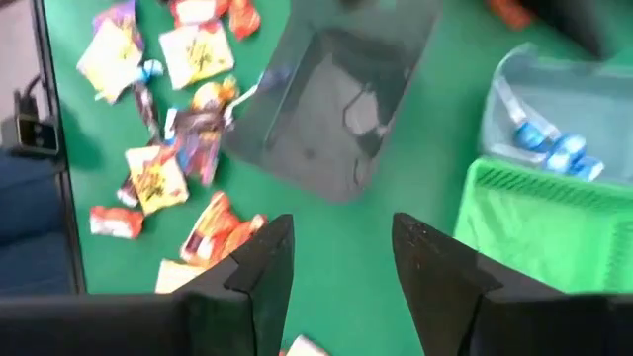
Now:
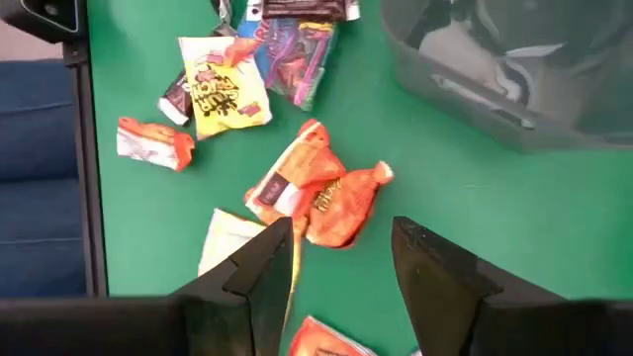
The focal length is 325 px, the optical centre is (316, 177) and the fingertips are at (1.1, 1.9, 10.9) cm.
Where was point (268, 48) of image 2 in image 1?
[185, 149]
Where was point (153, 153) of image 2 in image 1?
[115, 229]
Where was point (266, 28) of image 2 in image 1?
[179, 138]
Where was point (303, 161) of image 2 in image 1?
[212, 220]
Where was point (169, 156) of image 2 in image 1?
[126, 229]
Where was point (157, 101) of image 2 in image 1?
[116, 192]
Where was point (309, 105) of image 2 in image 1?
[211, 184]
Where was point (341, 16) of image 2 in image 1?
[223, 128]
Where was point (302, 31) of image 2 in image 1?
[201, 138]
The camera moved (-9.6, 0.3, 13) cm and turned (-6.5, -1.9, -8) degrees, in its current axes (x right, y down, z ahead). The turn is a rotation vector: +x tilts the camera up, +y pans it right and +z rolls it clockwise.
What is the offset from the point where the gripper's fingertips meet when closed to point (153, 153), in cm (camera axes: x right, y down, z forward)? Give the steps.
In image 1: (115, 229)
Lens distortion: small, but the point shifts too little to triangulate reliably
Depth by eye ≈ 24.5 cm
Right of the camera = (x - centre x) × depth / focal length = (153 - 316) × 24.5 / 325 = -12.3 cm
Down from the camera = (y - centre y) × depth / focal length = (153 - 177) × 24.5 / 325 = -1.8 cm
Offset = (right, down, depth) - fingertips = (-12.3, -1.8, 24.5) - (1.1, 1.9, 10.9) = (-13.4, -3.7, 13.6) cm
Between the fingers? no
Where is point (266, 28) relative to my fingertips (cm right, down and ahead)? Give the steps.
In image 1: (179, 138)
Lens distortion: small
Corrected for the turn = (179, 138) rotated by (6.5, 1.9, 8) degrees = (198, 82)
Disparity in x = 198 - 266 = -68 px
Pixels from centre = 198 - 316 = -118 px
Depth = (focal length × move right - pixels from centre × move ahead) / disparity = (325 × (-9.6) - (-118) × 13) / (-68) = (-3120 - (-1534)) / (-68) = -1586 / (-68) = 23.3 cm
Right of the camera = (x - centre x) × depth / focal length = (266 - 316) × 23.3 / 325 = -3.6 cm
Down from the camera = (y - centre y) × depth / focal length = (28 - 177) × 23.3 / 325 = -10.7 cm
Offset = (right, down, depth) - fingertips = (-3.6, -10.7, 23.3) - (1.1, 1.9, 10.9) = (-4.7, -12.6, 12.4) cm
Between the fingers? no
